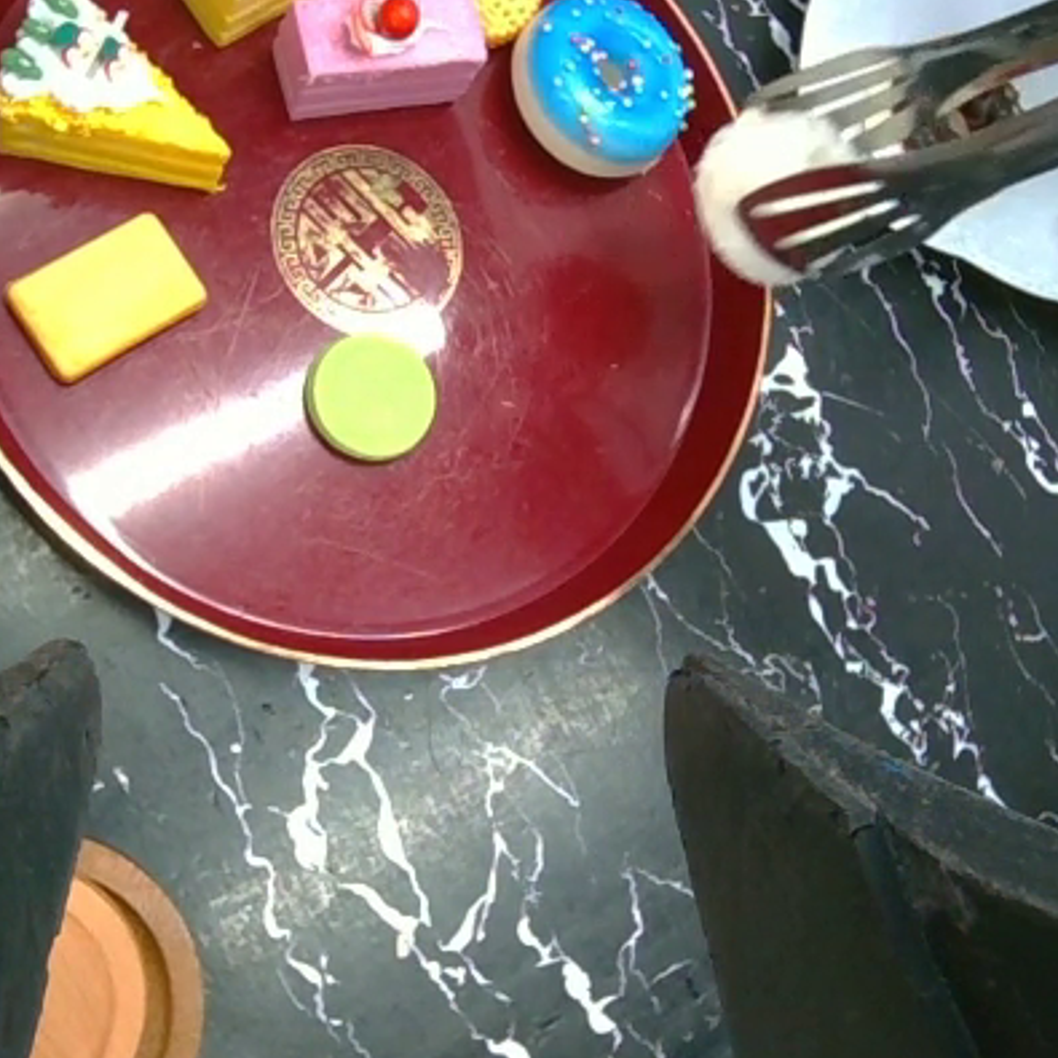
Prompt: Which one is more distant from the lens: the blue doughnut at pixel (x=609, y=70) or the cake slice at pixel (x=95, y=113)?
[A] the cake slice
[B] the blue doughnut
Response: [B]

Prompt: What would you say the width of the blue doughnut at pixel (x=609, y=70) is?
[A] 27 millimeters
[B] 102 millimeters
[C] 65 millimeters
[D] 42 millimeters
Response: [C]

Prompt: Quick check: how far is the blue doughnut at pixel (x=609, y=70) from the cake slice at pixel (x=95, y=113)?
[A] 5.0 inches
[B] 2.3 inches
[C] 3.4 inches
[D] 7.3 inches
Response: [D]

